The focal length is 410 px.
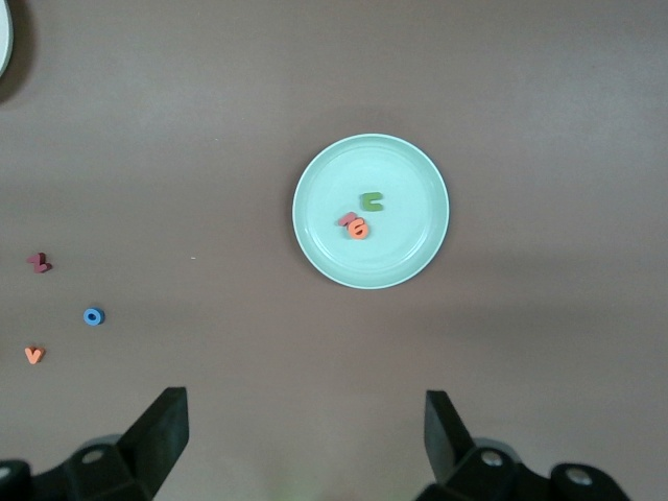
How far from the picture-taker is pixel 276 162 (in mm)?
526

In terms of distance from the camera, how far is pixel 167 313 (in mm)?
575

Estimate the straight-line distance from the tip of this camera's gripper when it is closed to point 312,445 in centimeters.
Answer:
51.2

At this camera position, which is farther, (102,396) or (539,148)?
(102,396)

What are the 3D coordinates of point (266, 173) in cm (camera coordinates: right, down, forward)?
(-9.2, -10.3, 52.9)

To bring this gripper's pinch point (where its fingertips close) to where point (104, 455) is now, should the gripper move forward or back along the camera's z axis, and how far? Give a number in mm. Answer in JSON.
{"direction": "back", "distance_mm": 57}

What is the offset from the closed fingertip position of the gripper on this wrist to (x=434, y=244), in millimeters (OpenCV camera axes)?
(138, -69, 359)

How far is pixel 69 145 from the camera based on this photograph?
1.725 ft

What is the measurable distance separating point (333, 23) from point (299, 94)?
0.304 ft

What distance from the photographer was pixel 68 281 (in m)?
0.567

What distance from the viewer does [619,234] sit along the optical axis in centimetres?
53.6

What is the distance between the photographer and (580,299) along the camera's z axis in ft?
1.825

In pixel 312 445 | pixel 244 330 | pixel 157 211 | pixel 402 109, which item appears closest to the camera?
pixel 402 109

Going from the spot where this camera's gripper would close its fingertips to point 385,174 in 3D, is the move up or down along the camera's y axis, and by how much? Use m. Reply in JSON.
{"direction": "up", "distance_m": 0.159}

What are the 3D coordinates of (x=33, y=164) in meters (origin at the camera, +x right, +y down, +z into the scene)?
(-0.403, -0.117, 0.532)

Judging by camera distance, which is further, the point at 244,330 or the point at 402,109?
the point at 244,330

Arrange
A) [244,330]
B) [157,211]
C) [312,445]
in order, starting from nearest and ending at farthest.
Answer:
1. [157,211]
2. [244,330]
3. [312,445]

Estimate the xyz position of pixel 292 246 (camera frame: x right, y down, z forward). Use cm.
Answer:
(-6.0, -0.7, 55.0)

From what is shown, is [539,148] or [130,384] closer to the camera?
[539,148]

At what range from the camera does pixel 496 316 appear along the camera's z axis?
1.852ft

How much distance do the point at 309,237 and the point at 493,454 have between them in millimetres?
442

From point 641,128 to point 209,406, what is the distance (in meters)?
0.704

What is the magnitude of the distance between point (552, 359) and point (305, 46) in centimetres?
54.3

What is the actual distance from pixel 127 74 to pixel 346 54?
27.6cm

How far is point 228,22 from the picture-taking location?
489mm

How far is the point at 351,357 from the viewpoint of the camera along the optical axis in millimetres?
583

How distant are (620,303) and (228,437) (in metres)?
0.605
